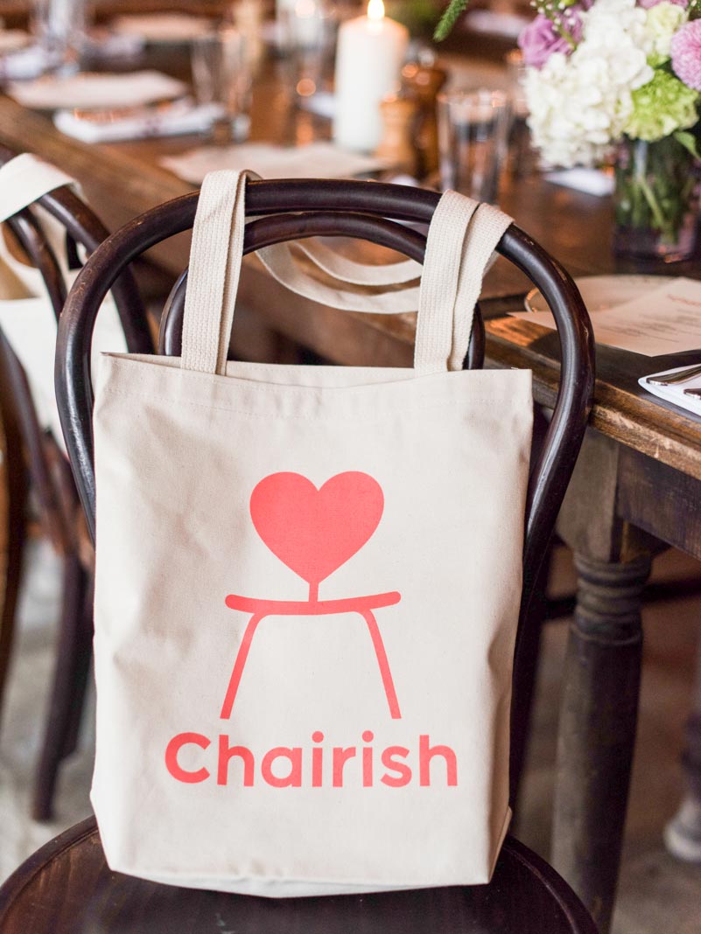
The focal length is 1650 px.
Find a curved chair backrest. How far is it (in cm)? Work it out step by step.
Position in the image: (337, 221)
Opposite edges: (79, 277), (591, 356)
Span in pixels = √((591 - 79)² + (356 - 277)²) = 518 px
Actual span ≈ 41.1 cm
Distance from the camera = focal length × actual span / span in pixels = 1650 × 41.1 / 518 = 130.9 cm
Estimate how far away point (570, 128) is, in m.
1.694
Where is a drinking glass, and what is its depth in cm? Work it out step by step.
Position in the image: (473, 141)
Opposite edges: (471, 197), (475, 91)
Span in pixels = √((475 - 471)² + (197 - 91)²) = 106 px
Actual span ≈ 13.0 cm
Distance from the camera = focal length × actual span / span in pixels = 1650 × 13.0 / 106 = 202.4 cm
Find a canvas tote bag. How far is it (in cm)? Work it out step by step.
Position in the image: (311, 592)
Opposite edges: (243, 177), (288, 895)
Span in pixels = √((288 - 243)² + (895 - 177)²) = 719 px
Actual span ≈ 55.8 cm
Distance from the camera = focal length × actual span / span in pixels = 1650 × 55.8 / 719 = 128.1 cm
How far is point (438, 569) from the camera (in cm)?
127.9
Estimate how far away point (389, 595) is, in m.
1.278
